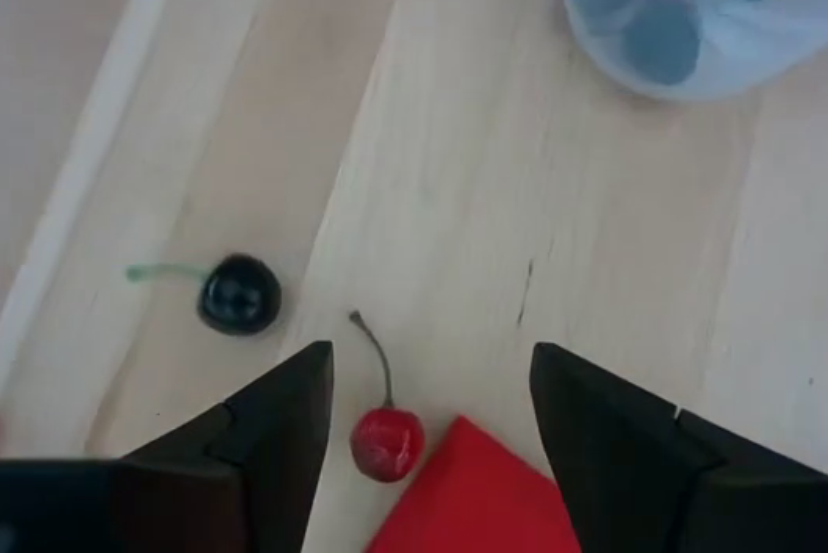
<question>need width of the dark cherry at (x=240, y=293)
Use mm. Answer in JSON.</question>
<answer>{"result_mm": 22}</answer>
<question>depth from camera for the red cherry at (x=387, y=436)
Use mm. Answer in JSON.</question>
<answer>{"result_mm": 145}</answer>
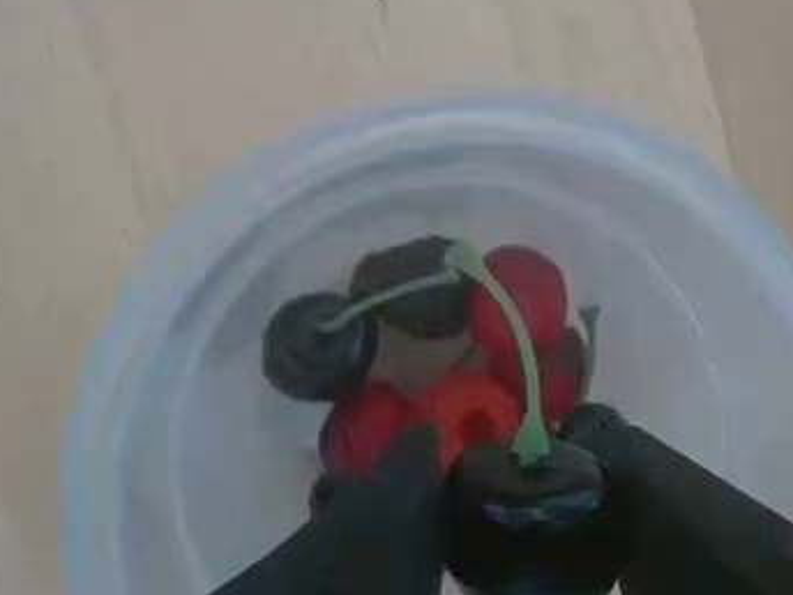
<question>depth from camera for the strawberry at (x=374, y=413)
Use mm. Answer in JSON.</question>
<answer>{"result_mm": 159}</answer>
